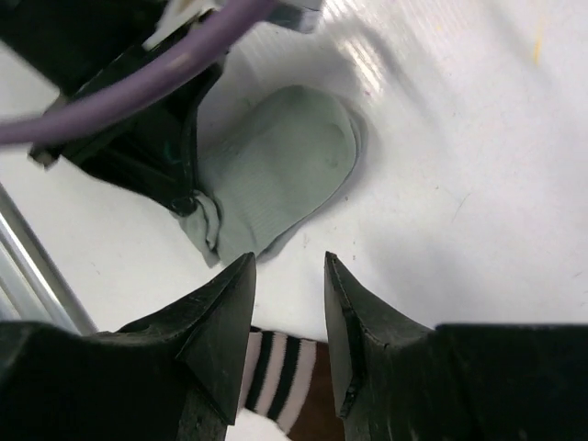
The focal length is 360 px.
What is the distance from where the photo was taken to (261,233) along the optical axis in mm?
253

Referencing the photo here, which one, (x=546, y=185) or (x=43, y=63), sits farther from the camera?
(x=546, y=185)

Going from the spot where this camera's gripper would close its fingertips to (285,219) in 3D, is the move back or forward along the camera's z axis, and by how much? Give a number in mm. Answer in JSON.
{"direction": "forward", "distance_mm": 99}

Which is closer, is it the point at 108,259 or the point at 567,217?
the point at 567,217

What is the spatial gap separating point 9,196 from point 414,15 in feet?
1.115

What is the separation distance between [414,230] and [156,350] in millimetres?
201

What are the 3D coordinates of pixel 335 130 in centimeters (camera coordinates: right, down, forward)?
(2.2, -5.6, 22.9)

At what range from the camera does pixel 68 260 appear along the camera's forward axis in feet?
0.969

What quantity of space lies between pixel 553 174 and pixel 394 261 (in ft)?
0.346

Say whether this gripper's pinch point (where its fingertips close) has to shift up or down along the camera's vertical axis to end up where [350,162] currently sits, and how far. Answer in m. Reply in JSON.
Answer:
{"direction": "up", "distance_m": 0.054}

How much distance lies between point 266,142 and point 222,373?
174mm

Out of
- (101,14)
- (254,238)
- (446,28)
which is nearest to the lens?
(101,14)

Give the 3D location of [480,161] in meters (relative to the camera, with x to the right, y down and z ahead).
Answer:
(0.108, -0.035, 0.216)

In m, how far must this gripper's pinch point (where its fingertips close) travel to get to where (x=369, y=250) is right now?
0.103

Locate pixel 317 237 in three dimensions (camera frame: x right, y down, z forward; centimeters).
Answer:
(1.1, 1.3, 24.6)

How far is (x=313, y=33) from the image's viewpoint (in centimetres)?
22.7

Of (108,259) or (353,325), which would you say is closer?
(353,325)

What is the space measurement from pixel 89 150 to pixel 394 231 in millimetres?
182

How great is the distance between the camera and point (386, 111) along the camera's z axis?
224 millimetres

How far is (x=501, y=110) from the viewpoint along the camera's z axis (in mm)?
210

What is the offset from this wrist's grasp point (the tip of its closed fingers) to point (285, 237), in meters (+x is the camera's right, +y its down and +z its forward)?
(-0.006, -0.005, 0.102)

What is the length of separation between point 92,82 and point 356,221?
163 mm

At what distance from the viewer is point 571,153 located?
0.205 m

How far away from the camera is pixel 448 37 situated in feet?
0.691

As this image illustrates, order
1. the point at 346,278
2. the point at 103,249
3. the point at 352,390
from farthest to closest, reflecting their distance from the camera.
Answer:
1. the point at 103,249
2. the point at 346,278
3. the point at 352,390

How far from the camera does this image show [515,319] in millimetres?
225

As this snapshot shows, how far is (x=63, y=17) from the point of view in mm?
139
